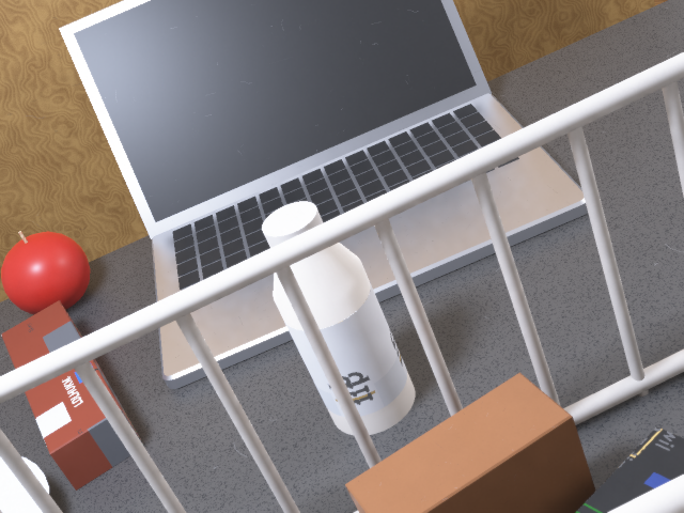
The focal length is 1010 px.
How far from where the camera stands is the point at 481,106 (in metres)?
0.81

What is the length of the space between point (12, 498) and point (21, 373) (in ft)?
0.76

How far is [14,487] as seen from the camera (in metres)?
0.61

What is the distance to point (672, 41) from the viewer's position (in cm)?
80.9

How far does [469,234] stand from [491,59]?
600mm

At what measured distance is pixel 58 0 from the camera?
106.2 cm

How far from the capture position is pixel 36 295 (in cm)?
76.4

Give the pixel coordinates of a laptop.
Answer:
[298, 130]

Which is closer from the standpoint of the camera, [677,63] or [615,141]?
[677,63]

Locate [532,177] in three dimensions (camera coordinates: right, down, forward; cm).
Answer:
(13.1, -5.4, 69.5)

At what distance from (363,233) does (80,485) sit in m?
0.25

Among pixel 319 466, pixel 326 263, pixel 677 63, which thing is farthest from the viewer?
pixel 319 466

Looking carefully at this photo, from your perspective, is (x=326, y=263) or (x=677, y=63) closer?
(x=677, y=63)

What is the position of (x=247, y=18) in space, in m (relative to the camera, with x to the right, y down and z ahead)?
(-0.077, -0.193, 0.817)

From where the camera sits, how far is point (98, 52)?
81.7 centimetres

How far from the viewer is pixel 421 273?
652 mm

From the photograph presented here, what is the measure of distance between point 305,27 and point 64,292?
28.4 centimetres

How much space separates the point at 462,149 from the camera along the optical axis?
29.91 inches

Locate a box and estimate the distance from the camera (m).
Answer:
(66,400), 0.634 m

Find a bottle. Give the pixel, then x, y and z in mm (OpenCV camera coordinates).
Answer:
(343,325), at (1, 36, 521)
